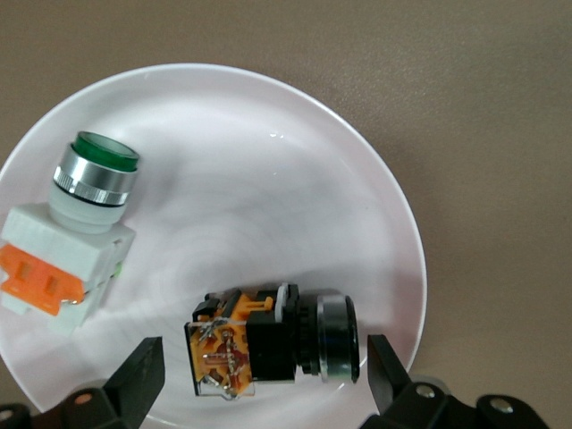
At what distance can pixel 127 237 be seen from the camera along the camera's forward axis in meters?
0.150

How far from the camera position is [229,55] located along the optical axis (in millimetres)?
142

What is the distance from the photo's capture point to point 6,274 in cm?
13.7

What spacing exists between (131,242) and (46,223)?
0.035m

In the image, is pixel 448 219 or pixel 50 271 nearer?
pixel 50 271

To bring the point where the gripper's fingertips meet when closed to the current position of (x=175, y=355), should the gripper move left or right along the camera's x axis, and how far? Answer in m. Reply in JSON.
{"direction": "left", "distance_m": 0.044}

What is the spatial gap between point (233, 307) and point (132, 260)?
5.3 centimetres

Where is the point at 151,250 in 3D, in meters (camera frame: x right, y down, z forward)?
(-0.063, 0.016, 0.158)

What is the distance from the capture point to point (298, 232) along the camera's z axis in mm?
153

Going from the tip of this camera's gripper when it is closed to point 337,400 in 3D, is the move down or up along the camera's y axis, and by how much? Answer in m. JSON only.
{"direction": "down", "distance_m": 0.028}

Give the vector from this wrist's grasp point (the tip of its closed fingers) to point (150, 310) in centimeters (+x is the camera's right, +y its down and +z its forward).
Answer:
(-5.5, -1.5, 0.0)

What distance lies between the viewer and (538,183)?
5.81 inches

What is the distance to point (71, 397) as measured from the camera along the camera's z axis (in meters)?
0.102

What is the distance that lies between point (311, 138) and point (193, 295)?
90 mm

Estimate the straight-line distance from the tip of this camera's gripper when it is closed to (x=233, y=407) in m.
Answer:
0.041

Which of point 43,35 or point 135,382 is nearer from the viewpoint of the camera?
point 135,382

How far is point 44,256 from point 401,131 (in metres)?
0.150

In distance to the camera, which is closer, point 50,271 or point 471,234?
point 50,271

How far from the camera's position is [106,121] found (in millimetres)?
139

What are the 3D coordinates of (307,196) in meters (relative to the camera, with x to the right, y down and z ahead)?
(0.008, -0.008, 0.149)

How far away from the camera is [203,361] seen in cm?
13.9

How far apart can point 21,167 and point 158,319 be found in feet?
0.284

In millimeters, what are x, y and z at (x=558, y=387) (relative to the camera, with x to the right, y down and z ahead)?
(131, 83, 167)

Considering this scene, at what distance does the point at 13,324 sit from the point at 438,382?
7.81 inches

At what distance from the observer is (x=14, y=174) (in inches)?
5.35
